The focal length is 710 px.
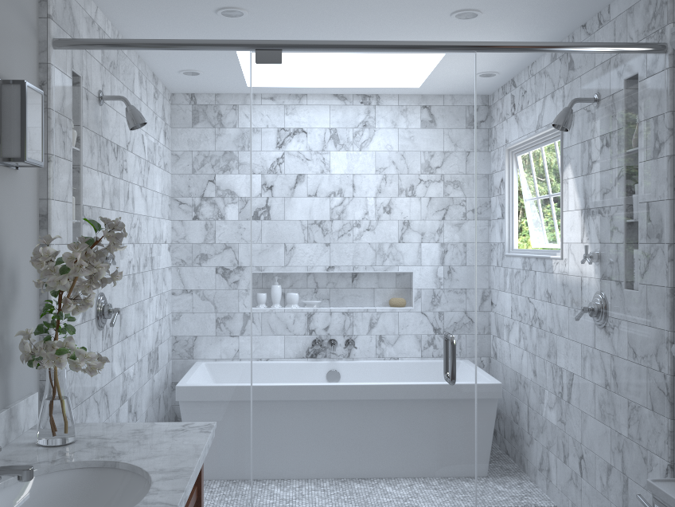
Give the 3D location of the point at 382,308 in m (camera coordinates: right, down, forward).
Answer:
(0.42, 0.52, 6.65)

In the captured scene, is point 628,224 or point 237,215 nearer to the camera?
point 628,224

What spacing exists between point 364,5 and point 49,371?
200 centimetres

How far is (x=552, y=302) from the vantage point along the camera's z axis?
592 centimetres

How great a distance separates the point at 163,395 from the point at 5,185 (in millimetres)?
4349

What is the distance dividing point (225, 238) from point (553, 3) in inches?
177

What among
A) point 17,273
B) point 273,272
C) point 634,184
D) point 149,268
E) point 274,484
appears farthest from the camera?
point 273,272

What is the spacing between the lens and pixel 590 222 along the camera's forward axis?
5930 mm

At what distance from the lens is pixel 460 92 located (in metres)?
7.74

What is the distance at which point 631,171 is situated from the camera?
19.5ft

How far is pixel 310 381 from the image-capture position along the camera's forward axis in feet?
20.8

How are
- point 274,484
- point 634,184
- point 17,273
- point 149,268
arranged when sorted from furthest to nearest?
point 149,268 → point 634,184 → point 274,484 → point 17,273

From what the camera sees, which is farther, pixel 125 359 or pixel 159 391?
pixel 159 391

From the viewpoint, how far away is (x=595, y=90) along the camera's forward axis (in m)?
6.49

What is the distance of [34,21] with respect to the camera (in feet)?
8.03

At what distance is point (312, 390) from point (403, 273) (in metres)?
1.81

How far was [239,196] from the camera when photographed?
7.18 metres

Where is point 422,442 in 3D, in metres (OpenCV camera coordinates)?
(0.66, 1.48, 5.57)

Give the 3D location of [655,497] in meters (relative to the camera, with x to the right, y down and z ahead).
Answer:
(1.02, 0.78, 2.31)

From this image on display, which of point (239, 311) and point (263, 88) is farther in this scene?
point (263, 88)

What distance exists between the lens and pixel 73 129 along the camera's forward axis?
5.97m

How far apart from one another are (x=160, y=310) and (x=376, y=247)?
2143 mm

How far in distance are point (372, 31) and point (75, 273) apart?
2.06 meters
